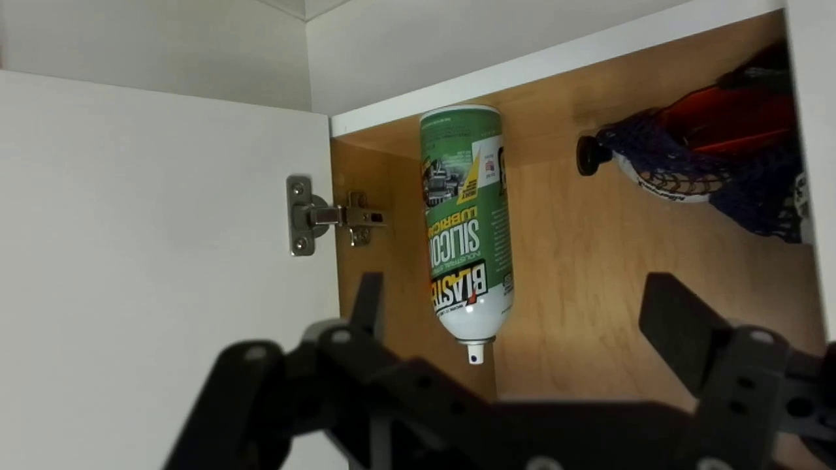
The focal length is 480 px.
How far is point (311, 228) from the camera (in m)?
0.402
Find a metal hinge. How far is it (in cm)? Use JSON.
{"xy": [306, 216], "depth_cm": 40.0}
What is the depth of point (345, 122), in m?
0.422
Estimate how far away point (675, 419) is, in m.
0.091
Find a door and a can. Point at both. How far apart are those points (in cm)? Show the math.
Door: pixel (164, 248), depth ≈ 33.1 cm
Can: pixel (467, 221), depth ≈ 35.3 cm
Gap in the image plane ≈ 21.3 cm
Depth gap = 35.3 - 33.1 = 2.2 cm
Distance = √(gap in the image plane² + depth gap²) = √(21.3² + 2.2²) = 21.4 cm
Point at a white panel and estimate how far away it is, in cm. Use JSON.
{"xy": [806, 130], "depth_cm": 22.4}
